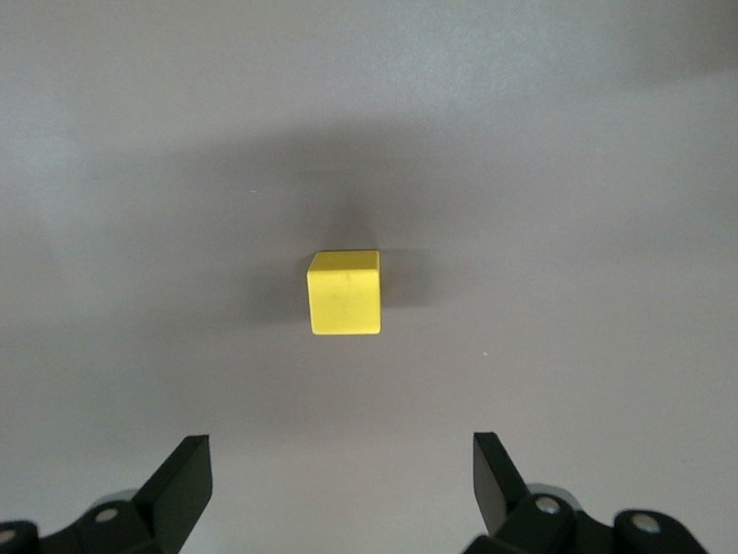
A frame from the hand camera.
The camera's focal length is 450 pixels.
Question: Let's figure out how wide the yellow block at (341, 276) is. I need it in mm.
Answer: 50 millimetres

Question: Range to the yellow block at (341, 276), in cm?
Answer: 30.7 centimetres

